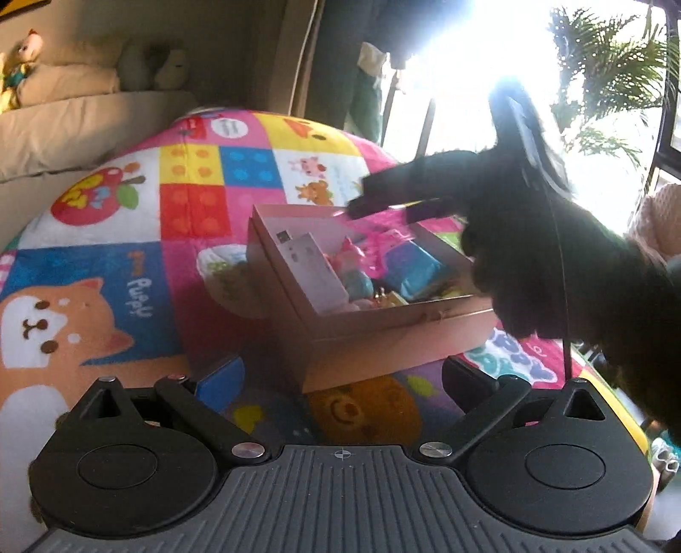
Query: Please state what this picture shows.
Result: The picture shows an open pink box of small assorted items on a colourful patchwork-patterned surface, with a dark gripper in the foreground and a dark, blurred shape reaching in from the right.
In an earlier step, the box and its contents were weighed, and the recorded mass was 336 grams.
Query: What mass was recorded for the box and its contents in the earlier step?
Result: 336 grams
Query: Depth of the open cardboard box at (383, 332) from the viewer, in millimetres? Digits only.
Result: 211
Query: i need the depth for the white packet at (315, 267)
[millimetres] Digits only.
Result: 259
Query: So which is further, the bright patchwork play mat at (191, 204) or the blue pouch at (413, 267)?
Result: bright patchwork play mat
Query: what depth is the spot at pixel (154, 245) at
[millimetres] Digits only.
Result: 333
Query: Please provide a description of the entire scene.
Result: An open pink box containing assorted small items rests on a brightly coloured fabric printed with cartoon animals and fruit. A dark gripper occupies the foreground, and a dark, silhouetted shape extends over the box from the right. Behind them are a beige sofa with soft toys, a curtain, a bright window and green palm-like leaves.
